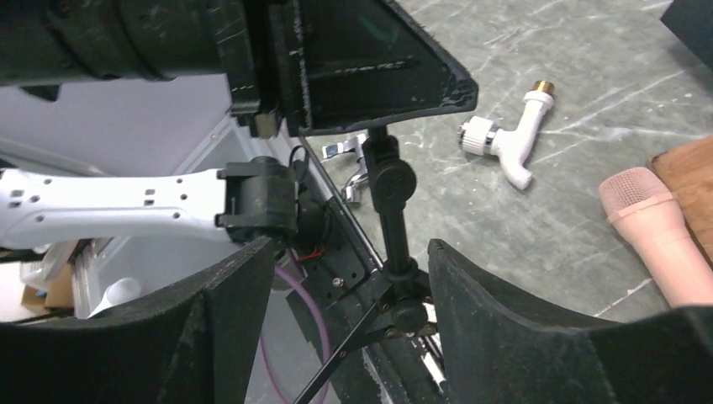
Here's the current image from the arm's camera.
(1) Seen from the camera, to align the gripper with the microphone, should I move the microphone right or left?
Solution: left
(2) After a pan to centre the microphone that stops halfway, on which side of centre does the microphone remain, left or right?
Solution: right
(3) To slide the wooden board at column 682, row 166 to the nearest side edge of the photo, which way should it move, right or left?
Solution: right
